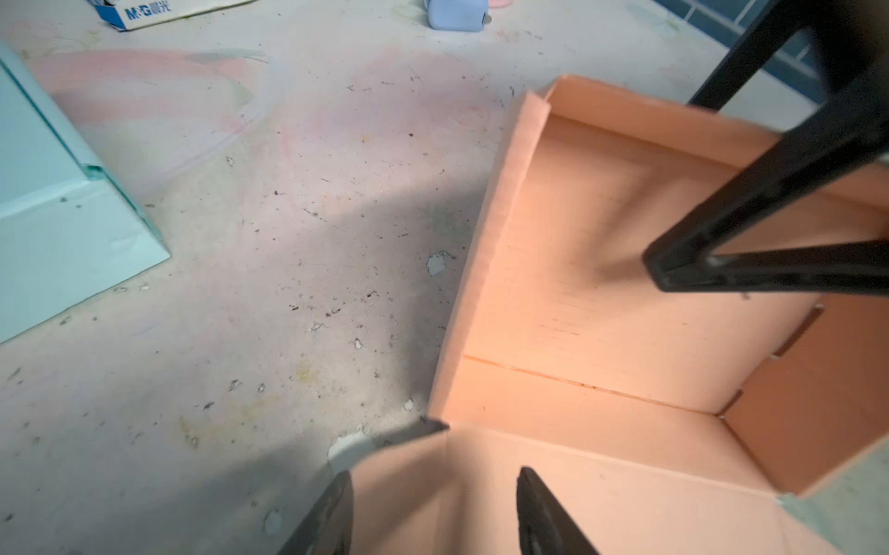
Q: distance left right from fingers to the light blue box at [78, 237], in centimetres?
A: Approximately 13.9 centimetres to the left.
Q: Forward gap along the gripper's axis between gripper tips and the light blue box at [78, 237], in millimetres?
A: 63 millimetres.
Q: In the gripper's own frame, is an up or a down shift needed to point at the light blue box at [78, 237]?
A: The gripper should go up.
